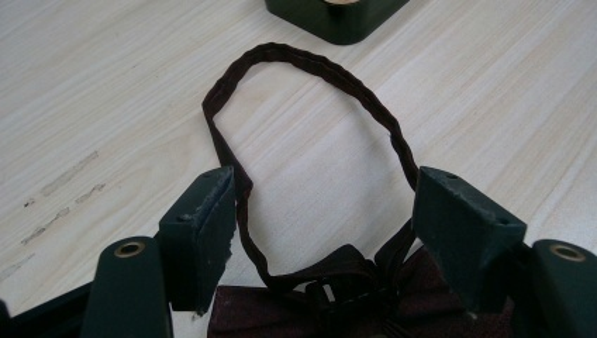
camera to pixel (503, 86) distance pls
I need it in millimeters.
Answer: 176 mm.
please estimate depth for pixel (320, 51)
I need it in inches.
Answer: 8.4 in.
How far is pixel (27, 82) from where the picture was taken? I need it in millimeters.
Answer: 244 mm.
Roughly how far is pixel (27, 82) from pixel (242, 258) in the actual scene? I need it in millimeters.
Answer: 241 mm.
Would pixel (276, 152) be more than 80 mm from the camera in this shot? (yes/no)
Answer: Yes.
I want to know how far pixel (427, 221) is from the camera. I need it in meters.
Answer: 0.090 m.
